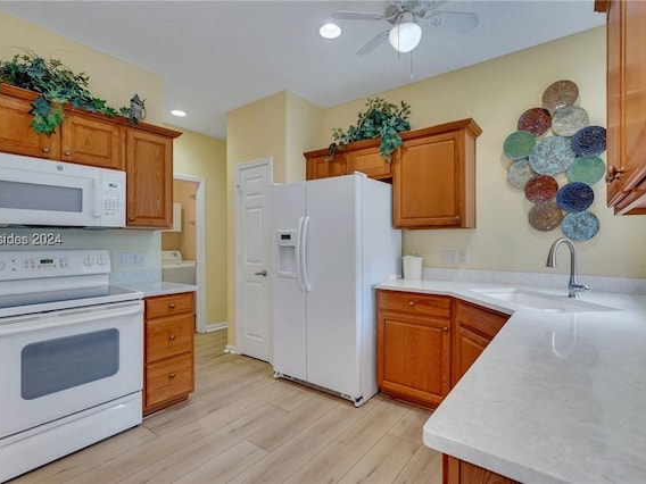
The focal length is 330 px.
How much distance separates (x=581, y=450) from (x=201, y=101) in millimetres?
4056

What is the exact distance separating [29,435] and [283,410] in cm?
147

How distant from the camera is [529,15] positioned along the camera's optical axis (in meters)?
2.17

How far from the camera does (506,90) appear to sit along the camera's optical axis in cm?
264

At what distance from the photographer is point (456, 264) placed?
9.41 ft

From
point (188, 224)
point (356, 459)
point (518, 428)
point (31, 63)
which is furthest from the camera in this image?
point (188, 224)

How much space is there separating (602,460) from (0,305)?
259 cm

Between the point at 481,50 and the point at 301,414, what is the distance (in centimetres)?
319

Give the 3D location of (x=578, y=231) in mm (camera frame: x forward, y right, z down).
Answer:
(2294, 1870, -79)

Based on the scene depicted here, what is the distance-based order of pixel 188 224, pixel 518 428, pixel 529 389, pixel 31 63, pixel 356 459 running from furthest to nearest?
pixel 188 224, pixel 31 63, pixel 356 459, pixel 529 389, pixel 518 428

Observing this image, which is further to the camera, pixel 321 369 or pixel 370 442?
pixel 321 369

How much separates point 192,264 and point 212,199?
132cm

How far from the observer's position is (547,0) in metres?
2.03

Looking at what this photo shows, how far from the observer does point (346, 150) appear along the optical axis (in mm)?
3203

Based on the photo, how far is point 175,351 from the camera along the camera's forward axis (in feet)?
8.30

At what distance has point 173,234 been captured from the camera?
6.03 meters

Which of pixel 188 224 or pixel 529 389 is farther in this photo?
pixel 188 224

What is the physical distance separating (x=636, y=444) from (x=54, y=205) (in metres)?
2.82

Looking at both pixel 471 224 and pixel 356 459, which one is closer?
pixel 356 459

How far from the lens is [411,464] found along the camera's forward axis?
73.4 inches

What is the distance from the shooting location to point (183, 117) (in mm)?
4094

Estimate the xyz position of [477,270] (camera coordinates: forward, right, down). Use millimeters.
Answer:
(2750, 1335, 250)

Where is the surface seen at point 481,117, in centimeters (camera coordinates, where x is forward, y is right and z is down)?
(275, 137, -108)
